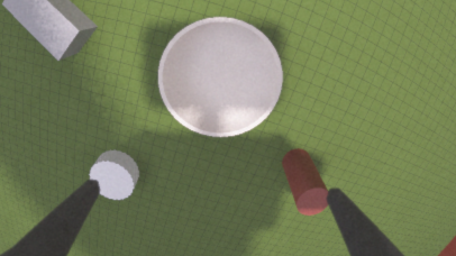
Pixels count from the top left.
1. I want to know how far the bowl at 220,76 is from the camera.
7.9 in.
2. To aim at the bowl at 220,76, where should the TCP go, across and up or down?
Right 0.1 in / up 0.4 in.
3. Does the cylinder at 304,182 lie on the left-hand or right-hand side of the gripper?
Right.
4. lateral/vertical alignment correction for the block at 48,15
Left 4.6 in / up 2.7 in.
